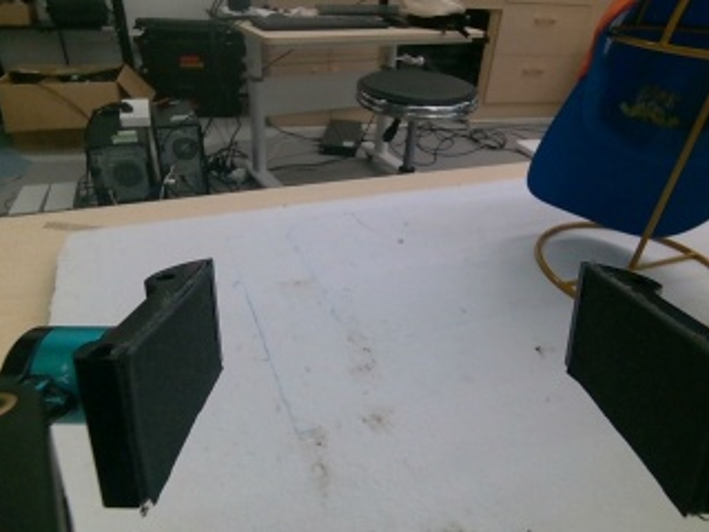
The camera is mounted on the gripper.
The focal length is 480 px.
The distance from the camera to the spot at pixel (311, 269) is three hundred eighty-nine millimetres.
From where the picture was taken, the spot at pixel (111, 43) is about two thousand seven hundred sixteen millimetres away.
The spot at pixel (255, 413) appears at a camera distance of two hundred sixty-seven millimetres.
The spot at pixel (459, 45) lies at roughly two thousand eight hundred fifty-one millimetres from the camera.
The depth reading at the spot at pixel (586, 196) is four hundred ten millimetres.
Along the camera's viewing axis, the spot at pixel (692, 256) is four hundred thirty-four millimetres out.
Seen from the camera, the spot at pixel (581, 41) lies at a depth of two thousand eight hundred ninety-two millimetres.
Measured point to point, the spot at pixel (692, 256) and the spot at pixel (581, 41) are two thousand nine hundred ninety-five millimetres apart.
